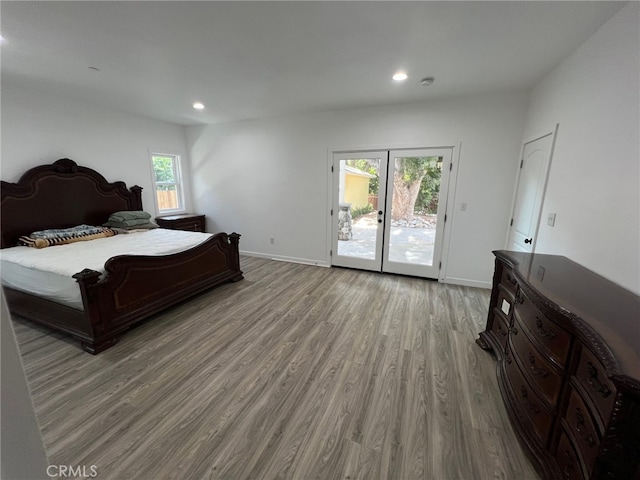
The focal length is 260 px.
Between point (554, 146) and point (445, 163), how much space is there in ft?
4.20

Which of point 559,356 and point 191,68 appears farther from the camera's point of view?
point 191,68

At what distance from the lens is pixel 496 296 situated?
2277 mm

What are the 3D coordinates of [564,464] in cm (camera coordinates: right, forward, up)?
(108, 117, -100)

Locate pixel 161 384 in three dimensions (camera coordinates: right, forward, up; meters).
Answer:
(-1.15, 1.91, -1.05)

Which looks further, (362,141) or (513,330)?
(362,141)

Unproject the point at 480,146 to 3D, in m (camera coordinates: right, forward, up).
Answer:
(2.07, 3.40, 1.21)

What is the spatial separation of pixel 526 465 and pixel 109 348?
3072mm

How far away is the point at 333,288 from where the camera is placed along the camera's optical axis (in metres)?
3.67

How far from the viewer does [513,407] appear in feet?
5.22

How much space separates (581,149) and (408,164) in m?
1.96

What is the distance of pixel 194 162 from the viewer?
5.32 metres

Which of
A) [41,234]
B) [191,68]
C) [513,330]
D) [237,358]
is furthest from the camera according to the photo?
[41,234]

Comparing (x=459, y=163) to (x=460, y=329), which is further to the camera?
(x=459, y=163)

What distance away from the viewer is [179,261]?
2996 millimetres

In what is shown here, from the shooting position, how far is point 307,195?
4.50 m

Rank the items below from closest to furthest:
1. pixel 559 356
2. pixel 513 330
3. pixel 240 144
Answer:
pixel 559 356, pixel 513 330, pixel 240 144

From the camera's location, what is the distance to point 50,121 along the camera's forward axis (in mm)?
3445

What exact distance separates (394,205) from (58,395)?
13.0 ft

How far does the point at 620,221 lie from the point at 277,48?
8.97 ft

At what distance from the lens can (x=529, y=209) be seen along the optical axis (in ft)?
9.30

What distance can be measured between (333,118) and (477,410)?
153 inches

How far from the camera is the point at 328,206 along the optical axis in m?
4.38
